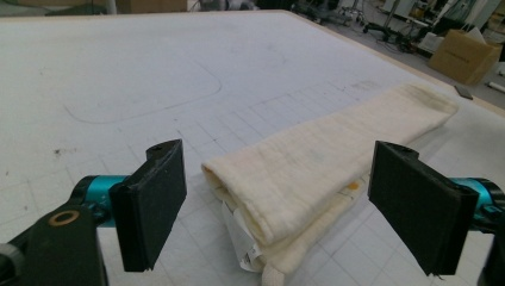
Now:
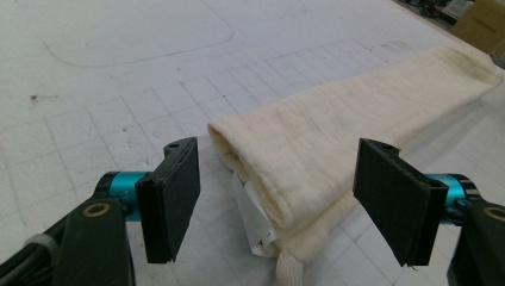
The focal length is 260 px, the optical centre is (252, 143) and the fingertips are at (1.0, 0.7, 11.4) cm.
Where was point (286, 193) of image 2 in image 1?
[266, 215]
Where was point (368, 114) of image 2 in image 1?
[338, 147]
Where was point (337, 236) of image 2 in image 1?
[316, 252]
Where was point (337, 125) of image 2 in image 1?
[311, 158]
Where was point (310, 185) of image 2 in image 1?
[287, 208]
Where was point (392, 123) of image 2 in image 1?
[358, 153]
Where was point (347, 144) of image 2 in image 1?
[319, 173]
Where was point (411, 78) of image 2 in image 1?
[377, 113]
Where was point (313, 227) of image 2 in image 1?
[293, 244]
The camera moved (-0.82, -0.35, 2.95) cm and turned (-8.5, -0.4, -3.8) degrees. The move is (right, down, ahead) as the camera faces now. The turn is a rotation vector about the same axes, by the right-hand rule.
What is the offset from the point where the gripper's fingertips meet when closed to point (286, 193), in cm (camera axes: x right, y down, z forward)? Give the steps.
Match in image 1: (266, 215)
Lens distortion: small
With the camera's turn undone = (266, 215) rotated by (8.5, 0.4, 3.8) degrees = (264, 176)
Parallax in x = 264 − 286 = -22 px
Pixels from centre = 264 − 252 = 12 px
Depth = (focal length × move right − pixels from centre × move ahead) / parallax = (260 × (-0.82) − 12 × 2.95) / (-22) = (-213.2 − 35.4) / (-22) = -248.6 / (-22) = 11.3 cm
Right of the camera = (x − centre x) × depth / focal length = (286 − 252) × 11.3 / 260 = 1.5 cm
Down from the camera = (y − centre y) × depth / focal length = (193 − 143) × 11.3 / 260 = 2.2 cm
From the fingertips = (right, down, depth) − fingertips = (1.5, 2.2, 11.3) − (1.0, 0.7, 11.4) = (0.5, 1.5, -0.1) cm
Between the fingers? maybe
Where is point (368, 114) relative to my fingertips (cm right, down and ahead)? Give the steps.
Match in image 1: (338, 147)
Lens distortion: small
With the camera's turn undone = (338, 147) rotated by (8.5, 0.4, 3.8) degrees = (341, 114)
Parallax in x = 341 − 368 = -27 px
Pixels from centre = 341 − 252 = 89 px
Depth = (focal length × move right − pixels from centre × move ahead) / parallax = (260 × (-0.82) − 89 × 2.95) / (-27) = (-213.2 − 262.55) / (-27) = -475.75 / (-27) = 17.6 cm
Right of the camera = (x − centre x) × depth / focal length = (368 − 252) × 17.6 / 260 = 7.9 cm
Down from the camera = (y − centre y) × depth / focal length = (114 − 143) × 17.6 / 260 = -2.0 cm
From the fingertips = (right, down, depth) − fingertips = (7.9, -2.0, 17.6) − (1.0, 0.7, 11.4) = (6.9, -2.7, 6.2) cm
Between the fingers? no
